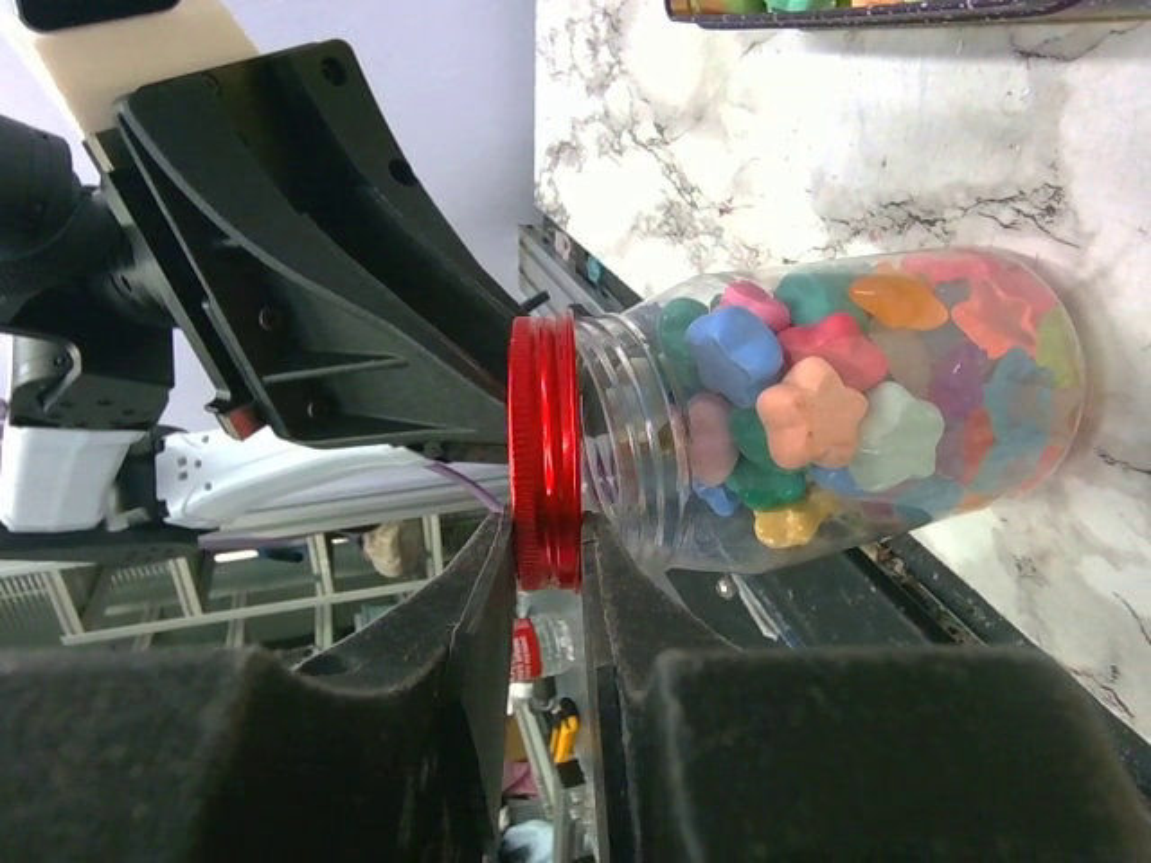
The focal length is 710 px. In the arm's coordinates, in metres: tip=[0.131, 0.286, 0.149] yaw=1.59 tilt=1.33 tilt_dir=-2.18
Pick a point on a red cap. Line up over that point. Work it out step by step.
Red cap: at (545, 441)
Spot straight below the gripper: (1038, 465)
Error right in the image ~ 0.012 m (measured parallel to the ground, though from here the point appears left of the landing spot)
Error up in the image ~ 0.023 m
Image right, in the arm's axes = (cos(yaw), sin(yaw)) = (cos(1.59), sin(1.59)) = (-0.019, 1.000)
Image up, in the arm's axes = (-sin(yaw), cos(yaw)) = (-1.000, -0.019)
Move = error right * image right + error up * image up = 0.012 * (-0.019, 1.000) + 0.023 * (-1.000, -0.019) = (-0.023, 0.012) m
New position = tip + move = (0.131, 0.286) + (-0.023, 0.012) = (0.108, 0.298) m
Distance to move = sqrt((-0.023)**2 + 0.012**2) = 0.026 m
Lined up to begin with (within 0.02 m)? 0.026 >= 0.02, so no
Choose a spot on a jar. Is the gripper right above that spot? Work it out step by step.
Jar: at (761, 421)
Spot straight below the gripper: (1038, 465)
Error right in the image ~ 0.013 m (measured parallel to the ground, though from here the point appears left of the landing spot)
Error up in the image ~ 0.023 m
Image right, in the arm's axes = (cos(yaw), sin(yaw)) = (cos(1.59), sin(1.59)) = (-0.019, 1.000)
Image up, in the arm's axes = (-sin(yaw), cos(yaw)) = (-1.000, -0.019)
Move = error right * image right + error up * image up = 0.013 * (-0.019, 1.000) + 0.023 * (-1.000, -0.019) = (-0.023, 0.013) m
New position = tip + move = (0.131, 0.286) + (-0.023, 0.013) = (0.108, 0.299) m
Distance to move = sqrt((-0.023)**2 + 0.013**2) = 0.026 m
Lined up (within 0.02 m)? 0.026 >= 0.02, so no
